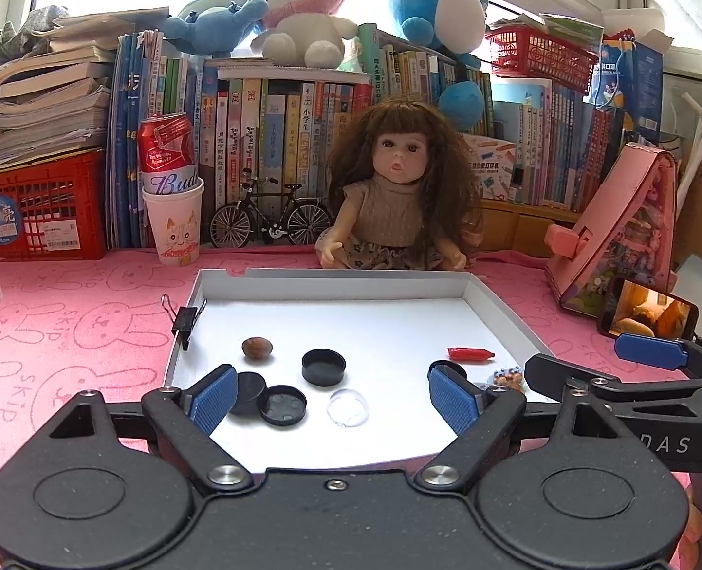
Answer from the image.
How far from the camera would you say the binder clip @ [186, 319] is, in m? 0.26 meters
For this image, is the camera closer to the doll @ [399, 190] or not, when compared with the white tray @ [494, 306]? No
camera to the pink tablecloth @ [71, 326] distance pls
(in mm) 277 millimeters
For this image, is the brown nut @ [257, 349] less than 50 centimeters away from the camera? Yes
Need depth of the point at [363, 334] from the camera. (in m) 0.34 meters
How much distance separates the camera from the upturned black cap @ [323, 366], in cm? 28 centimeters
